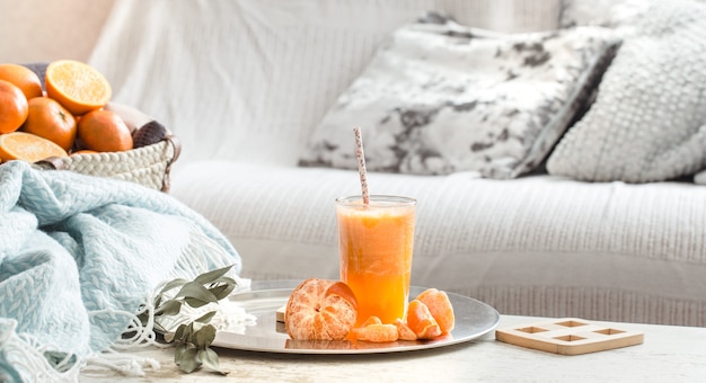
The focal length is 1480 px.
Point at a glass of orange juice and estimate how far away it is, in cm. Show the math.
Position in the image: (377, 252)
Endpoints: (372, 195), (382, 322)
Span in pixels = √((382 - 372)² + (322 - 195)²) = 127 px
Real span ≈ 12.3 cm
Depth = focal length × real span / span in pixels = 1480 × 12.3 / 127 = 143.3 cm
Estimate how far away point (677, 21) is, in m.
2.44
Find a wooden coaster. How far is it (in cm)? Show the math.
Position in the image: (568, 336)
Endpoints: (495, 335), (643, 338)
Span in pixels = √((643 - 495)² + (338 - 335)²) = 148 px
Real span ≈ 14.1 cm
Depth = focal length × real span / span in pixels = 1480 × 14.1 / 148 = 141.0 cm
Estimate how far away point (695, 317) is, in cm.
197.3
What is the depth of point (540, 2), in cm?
279.3
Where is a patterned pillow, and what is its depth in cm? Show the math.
Position in the image: (464, 99)
Endpoints: (312, 135), (606, 65)
Span in pixels = √((606 - 312)² + (135 - 65)²) = 302 px
Real span ≈ 51.8 cm
Depth = focal length × real span / span in pixels = 1480 × 51.8 / 302 = 253.9 cm
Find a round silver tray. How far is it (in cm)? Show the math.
Position in the image: (281, 341)
Endpoints: (218, 332), (495, 326)
Span in pixels = √((495 - 218)² + (332 - 326)²) = 277 px
Real span ≈ 27.5 cm
Depth = focal length × real span / span in pixels = 1480 × 27.5 / 277 = 146.9 cm
